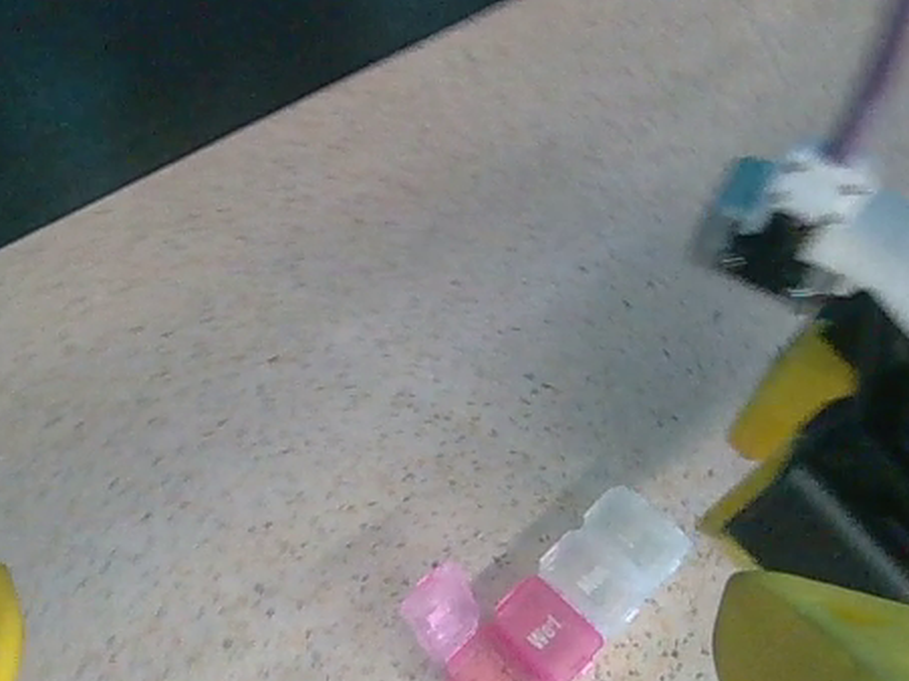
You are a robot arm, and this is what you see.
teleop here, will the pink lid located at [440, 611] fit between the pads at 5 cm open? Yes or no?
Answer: yes
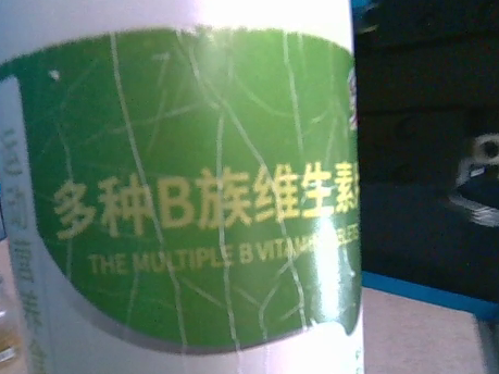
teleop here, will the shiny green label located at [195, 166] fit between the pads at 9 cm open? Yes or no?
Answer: yes
